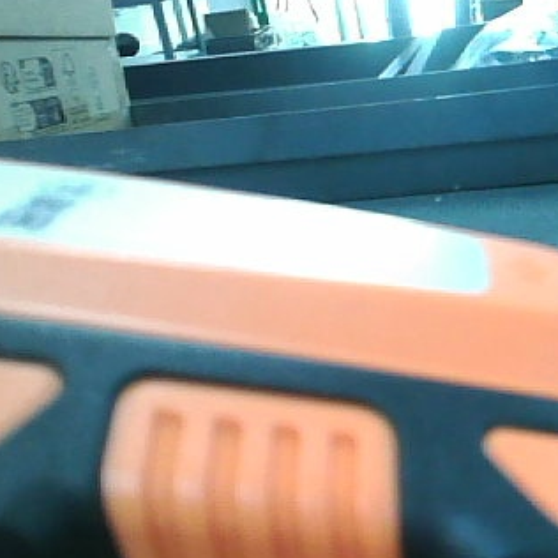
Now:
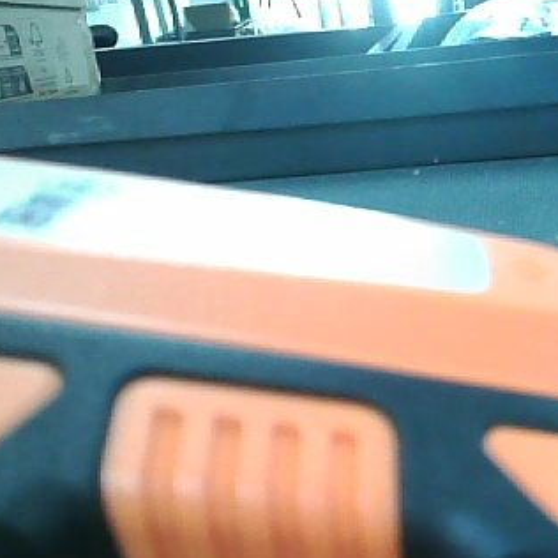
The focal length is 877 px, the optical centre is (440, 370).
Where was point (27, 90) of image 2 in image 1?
[61, 120]
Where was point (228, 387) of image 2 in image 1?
moved
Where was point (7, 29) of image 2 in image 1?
[42, 61]
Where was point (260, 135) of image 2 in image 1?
[287, 164]
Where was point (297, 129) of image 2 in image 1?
[322, 159]
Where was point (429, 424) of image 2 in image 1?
moved
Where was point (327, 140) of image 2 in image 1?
[351, 169]
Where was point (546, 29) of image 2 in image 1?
out of view
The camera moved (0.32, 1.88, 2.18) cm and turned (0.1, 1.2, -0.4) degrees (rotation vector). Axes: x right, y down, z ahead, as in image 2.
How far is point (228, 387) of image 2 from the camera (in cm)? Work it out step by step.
Same point in image 1: it moved, so can't triangulate
Depth by eye ~ 6.5 cm
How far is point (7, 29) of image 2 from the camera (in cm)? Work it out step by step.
Same point in image 1: (42, 61)
Lens distortion: small
With the camera's turn undone = (42, 61) rotated by (-0.1, -1.2, 0.4) degrees = (22, 57)
Parallax in y = 57 - 29 = 28 px
Pixels from centre = 57 - 370 = -313 px
Depth = (focal length * move down - pixels from centre * move ahead) / parallax = (877 * 1.88 - (-313) * 2.18) / 28 = (1648.76 - (-682.34)) / 28 = 2331.1 / 28 = 83.3 cm
